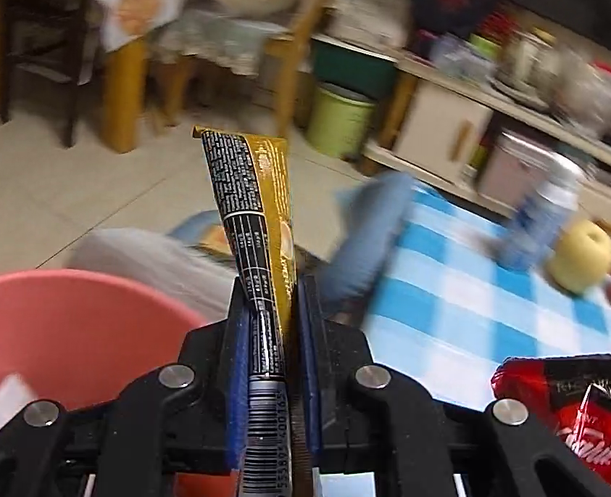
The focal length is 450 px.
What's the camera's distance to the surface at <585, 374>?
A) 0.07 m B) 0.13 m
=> B
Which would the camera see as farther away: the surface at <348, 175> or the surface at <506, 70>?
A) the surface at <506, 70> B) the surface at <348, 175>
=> B
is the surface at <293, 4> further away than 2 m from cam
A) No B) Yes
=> A
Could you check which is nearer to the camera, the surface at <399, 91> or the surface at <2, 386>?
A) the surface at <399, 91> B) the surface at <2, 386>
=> B
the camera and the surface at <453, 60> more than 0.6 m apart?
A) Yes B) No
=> A
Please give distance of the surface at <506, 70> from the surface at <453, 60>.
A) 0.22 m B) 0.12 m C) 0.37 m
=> A
